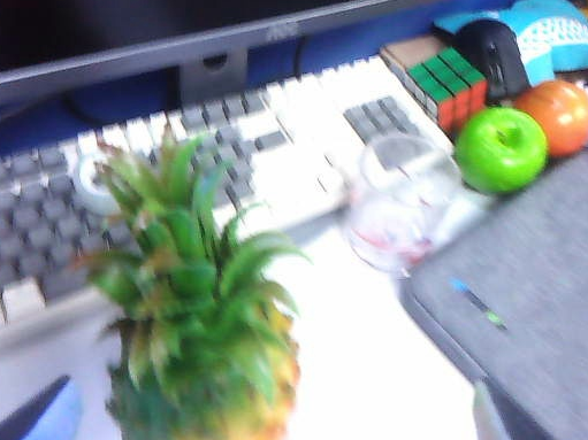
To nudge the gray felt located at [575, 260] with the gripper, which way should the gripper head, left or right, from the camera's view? right
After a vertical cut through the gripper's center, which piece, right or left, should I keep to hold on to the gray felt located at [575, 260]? right
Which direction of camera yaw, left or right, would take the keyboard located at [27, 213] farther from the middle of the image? right
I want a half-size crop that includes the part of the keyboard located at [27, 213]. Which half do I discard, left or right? right
